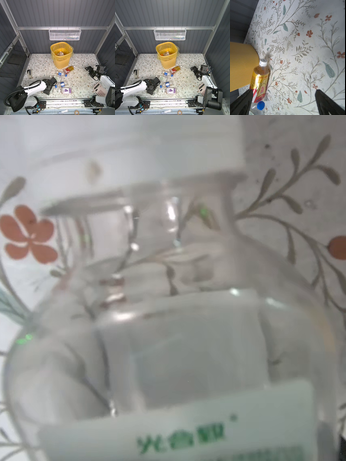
measured depth of the spot at 21,441 (cm)	10.8
measured depth of the spot at 316,266 (cm)	8.6
measured depth of the spot at 262,175 (cm)	7.9
measured depth of the spot at 38,208 (cm)	8.4
measured depth of the spot at 285,209 (cm)	8.1
measured depth of the spot at 340,418 (cm)	10.3
camera depth of the spot at 345,365 (cm)	9.6
the spot at 340,418–the spot at 262,175 distance (cm)	9.5
